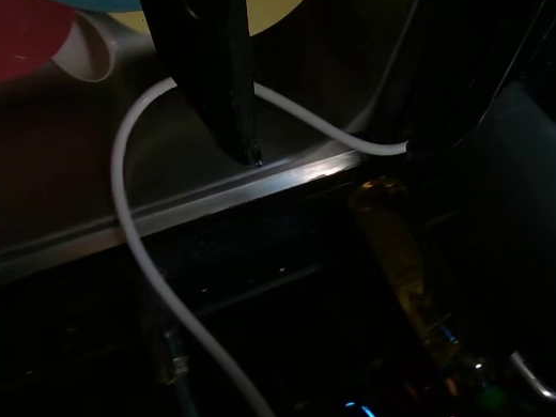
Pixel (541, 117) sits 38.5 cm from the camera.
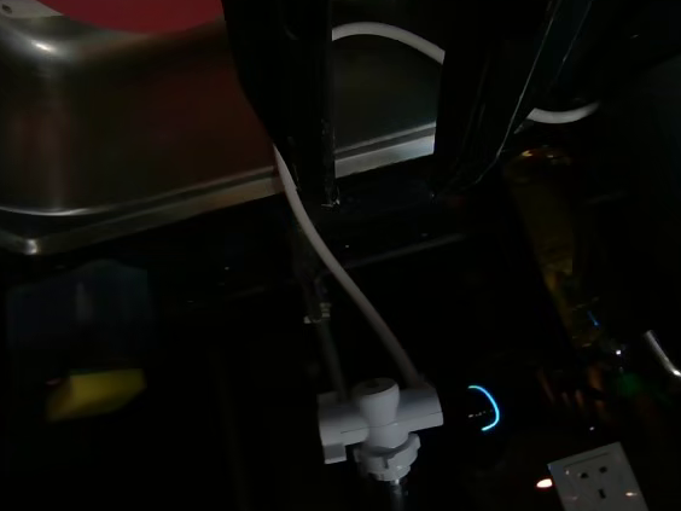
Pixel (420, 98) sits 47.0 cm from the camera.
